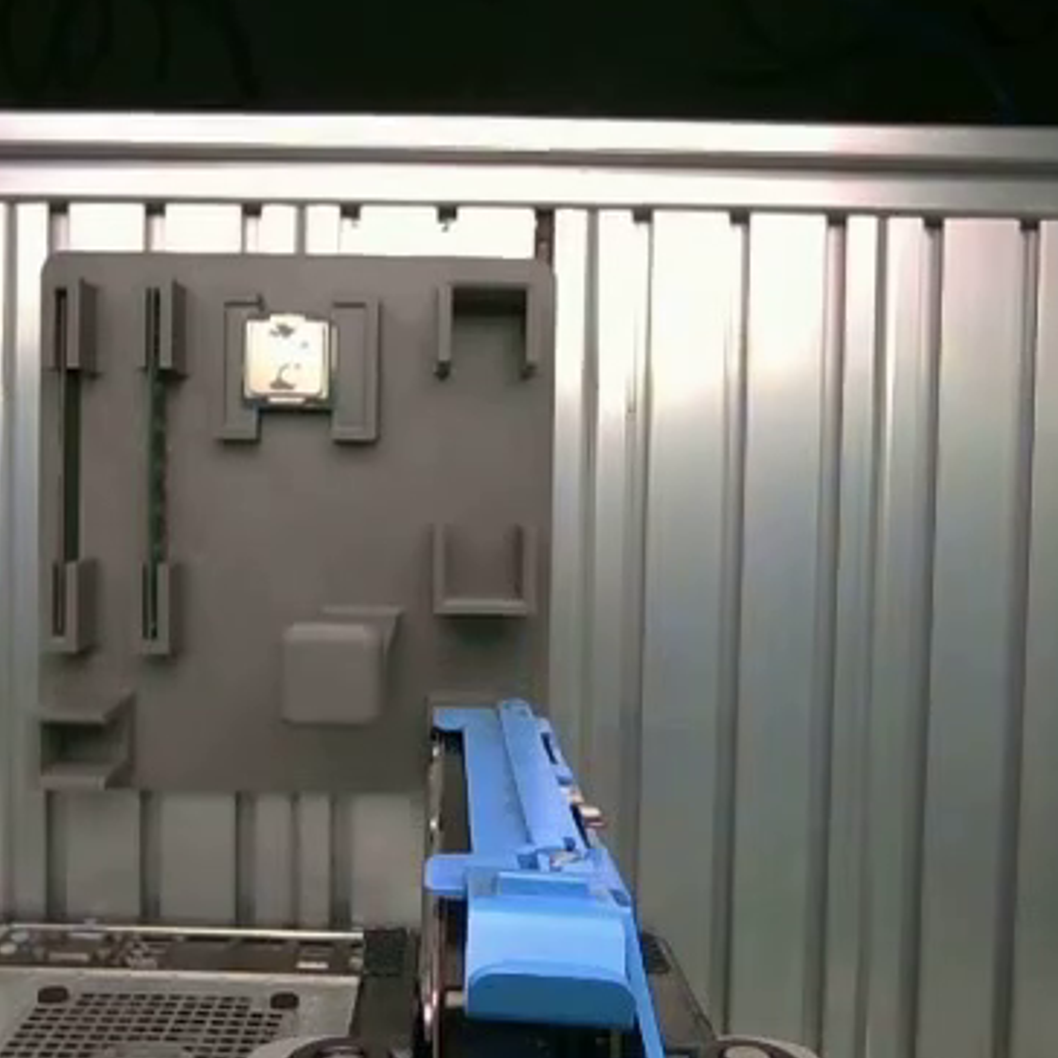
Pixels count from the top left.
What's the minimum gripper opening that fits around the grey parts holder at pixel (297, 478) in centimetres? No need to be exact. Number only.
21
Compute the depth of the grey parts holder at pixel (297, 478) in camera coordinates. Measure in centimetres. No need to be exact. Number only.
47
